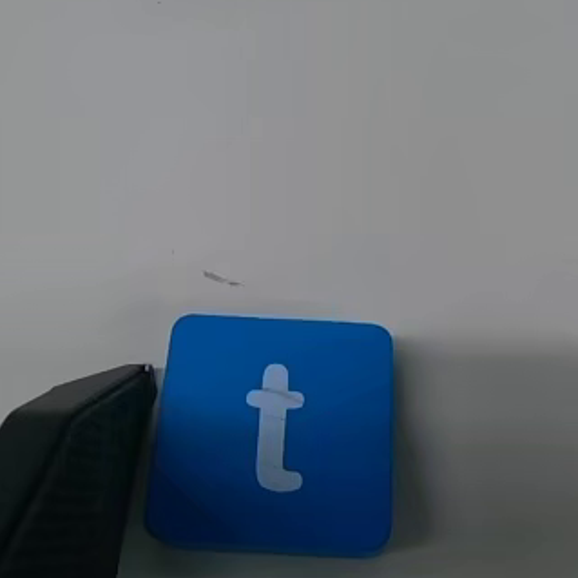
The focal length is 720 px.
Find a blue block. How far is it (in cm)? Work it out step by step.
Location: (272, 446)
Edges: (158, 429), (391, 442)
Size in the image = √((391 - 158)² + (442 - 429)²) = 233 px
Actual size ≈ 3.1 cm
Distance = focal length · actual size / size in the image = 720 · 3.1 / 233 = 9.6 cm
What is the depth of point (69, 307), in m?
0.116
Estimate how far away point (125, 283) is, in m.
0.118
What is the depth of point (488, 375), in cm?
11.2
